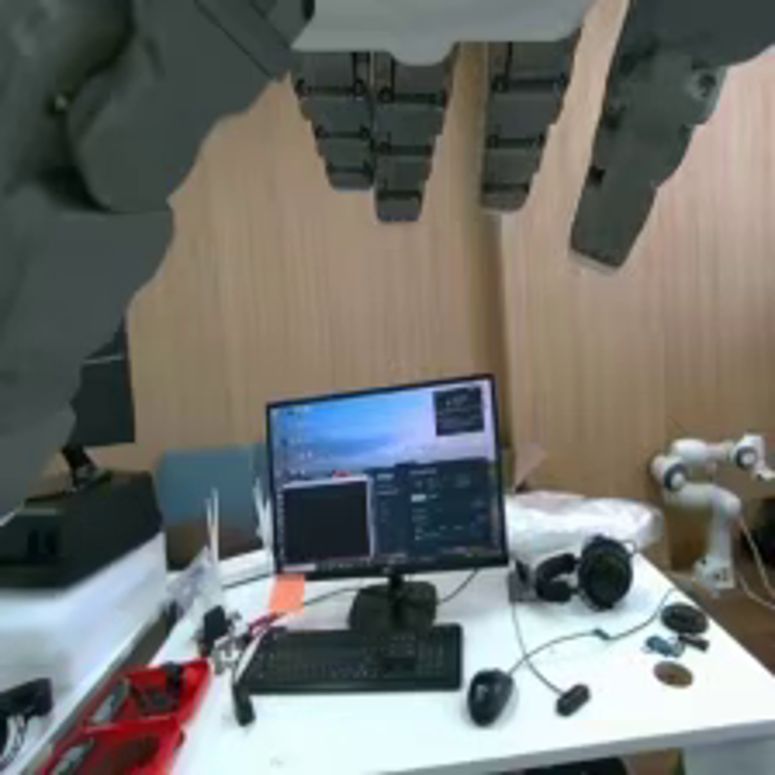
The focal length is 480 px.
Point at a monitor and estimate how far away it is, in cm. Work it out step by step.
Position in the image: (392, 482)
Opposite edges: (270, 494), (498, 477)
Apparent size = √((498 - 270)² + (494 - 477)²) = 229 px
Real size ≈ 53.0 cm
Distance = focal length · real size / apparent size = 480 · 53.0 / 229 = 111.1 cm
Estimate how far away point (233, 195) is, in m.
2.791
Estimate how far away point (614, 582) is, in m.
0.997
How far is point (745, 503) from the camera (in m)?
2.712
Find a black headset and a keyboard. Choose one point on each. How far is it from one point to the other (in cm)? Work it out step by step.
Black headset: at (603, 565), depth ≈ 100.8 cm
Keyboard: at (285, 659), depth ≈ 97.0 cm
Gap in the image plane ≈ 68.4 cm
Depth gap = 100.8 - 97.0 = 3.8 cm
Straight-line distance = √(gap in the image plane² + depth gap²) = √(68.4² + 3.8²) = 68.5 cm
